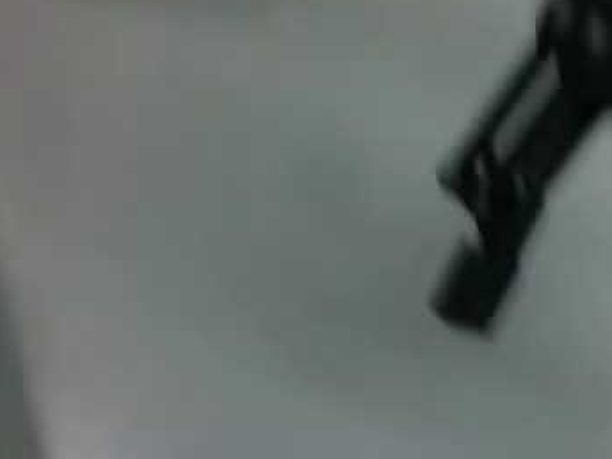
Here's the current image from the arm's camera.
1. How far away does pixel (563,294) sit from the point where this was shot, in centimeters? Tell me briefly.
Around 34.2cm.
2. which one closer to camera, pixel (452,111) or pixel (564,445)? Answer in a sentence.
The nearer one is pixel (564,445).
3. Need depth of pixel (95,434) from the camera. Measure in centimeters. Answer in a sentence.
Its depth is about 30.9cm.
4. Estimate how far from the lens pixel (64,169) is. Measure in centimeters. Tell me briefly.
Roughly 35.3cm from the viewpoint.
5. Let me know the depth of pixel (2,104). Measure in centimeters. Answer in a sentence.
It's 36.5cm away.
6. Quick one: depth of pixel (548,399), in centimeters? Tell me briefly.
32.4cm or so.
